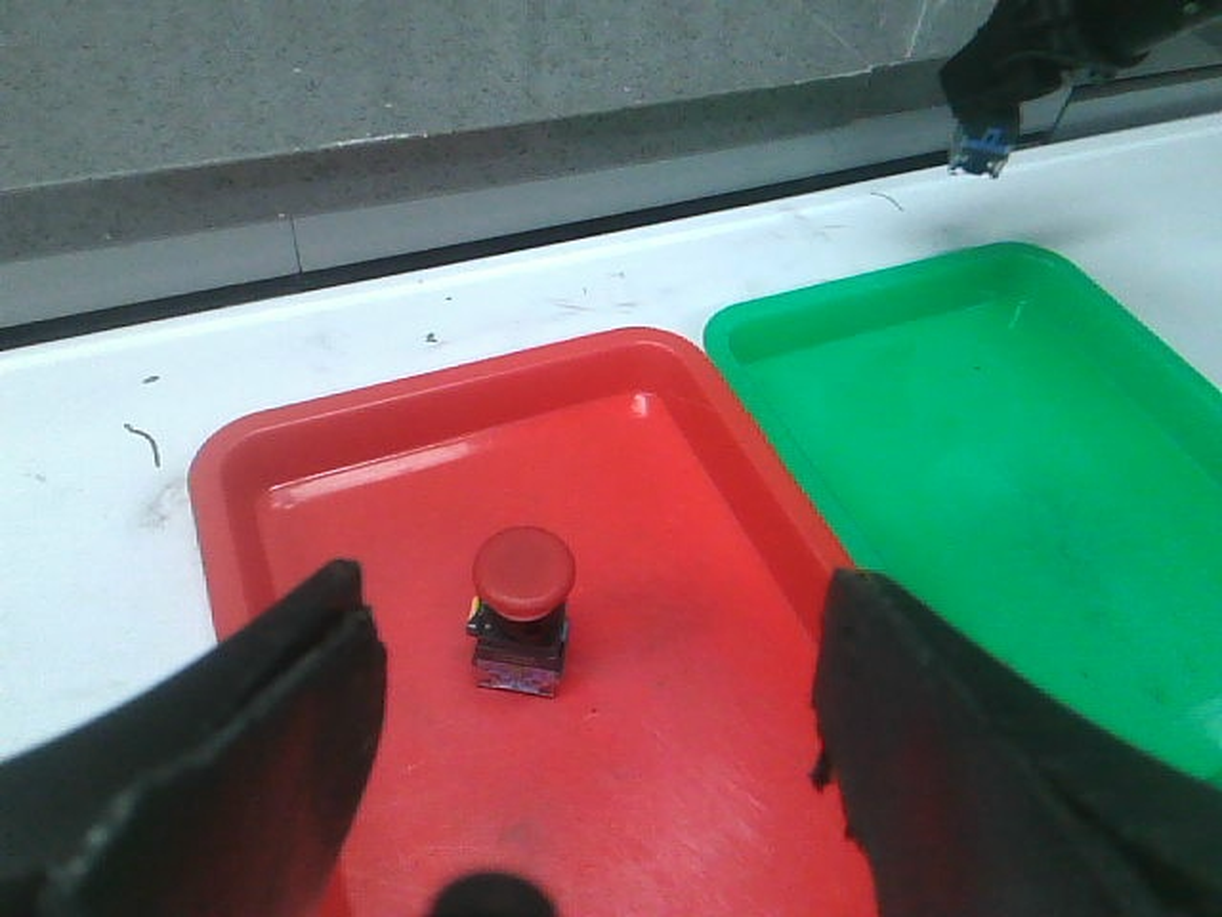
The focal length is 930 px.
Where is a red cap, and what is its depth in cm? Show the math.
Position in the image: (524, 572)
Endpoints: (479, 550), (568, 595)
Size in the image = sqrt((568 - 479)^2 + (595 - 550)^2) = 100 px
Actual size: about 3.8 cm
Distance = focal length * actual size / size in the image = 930 * 3.8 / 100 = 35.3 cm
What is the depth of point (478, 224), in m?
0.584
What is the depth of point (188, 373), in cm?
50.4
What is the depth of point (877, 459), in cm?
50.4
